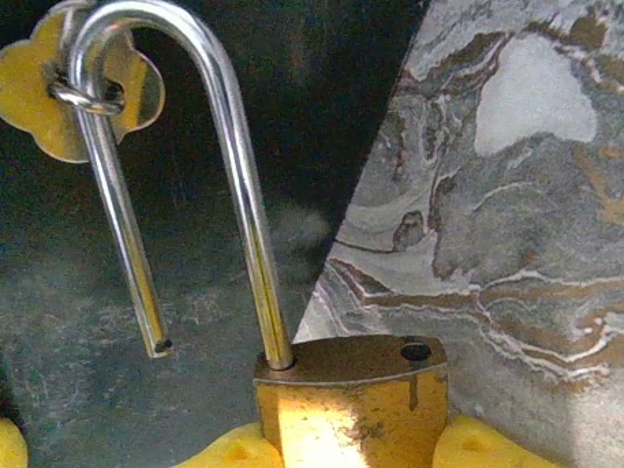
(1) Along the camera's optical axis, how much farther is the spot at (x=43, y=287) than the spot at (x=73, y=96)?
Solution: 1.0 in
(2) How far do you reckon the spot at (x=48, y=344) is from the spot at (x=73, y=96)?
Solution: 2.2 in
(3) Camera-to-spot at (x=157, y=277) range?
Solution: 4.1 in
